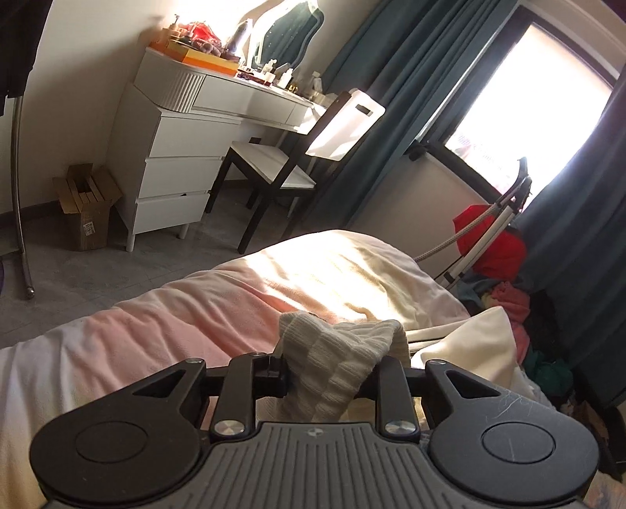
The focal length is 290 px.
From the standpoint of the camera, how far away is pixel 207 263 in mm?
1278

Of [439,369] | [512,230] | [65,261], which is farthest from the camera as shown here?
[512,230]

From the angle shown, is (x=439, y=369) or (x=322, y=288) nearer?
(x=439, y=369)

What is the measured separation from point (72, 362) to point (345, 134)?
1.256m

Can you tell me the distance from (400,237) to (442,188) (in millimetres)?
404

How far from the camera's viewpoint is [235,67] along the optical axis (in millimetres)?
804

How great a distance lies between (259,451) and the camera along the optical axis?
0.052 metres

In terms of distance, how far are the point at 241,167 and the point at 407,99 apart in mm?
1018

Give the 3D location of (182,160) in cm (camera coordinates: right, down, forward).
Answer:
(-47.8, -40.4, 91.5)

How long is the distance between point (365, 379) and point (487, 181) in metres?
1.765

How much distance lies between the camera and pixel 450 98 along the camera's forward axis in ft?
4.662

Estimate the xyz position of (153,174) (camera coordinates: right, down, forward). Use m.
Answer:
(-0.562, -0.340, 0.854)

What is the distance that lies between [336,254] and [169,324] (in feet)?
1.151

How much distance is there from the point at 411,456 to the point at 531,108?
1.997 meters

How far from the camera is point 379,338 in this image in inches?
4.19

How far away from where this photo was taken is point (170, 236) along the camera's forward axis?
125.4 cm

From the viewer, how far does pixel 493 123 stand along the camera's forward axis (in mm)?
1355

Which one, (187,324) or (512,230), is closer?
(187,324)

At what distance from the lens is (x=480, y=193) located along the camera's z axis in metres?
1.459

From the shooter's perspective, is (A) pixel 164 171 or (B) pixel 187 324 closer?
(B) pixel 187 324

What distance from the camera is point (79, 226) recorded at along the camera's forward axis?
825 mm

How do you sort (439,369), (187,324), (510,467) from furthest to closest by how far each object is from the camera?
(187,324), (439,369), (510,467)

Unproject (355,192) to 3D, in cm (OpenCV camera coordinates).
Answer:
(24.2, -48.3, 170.9)
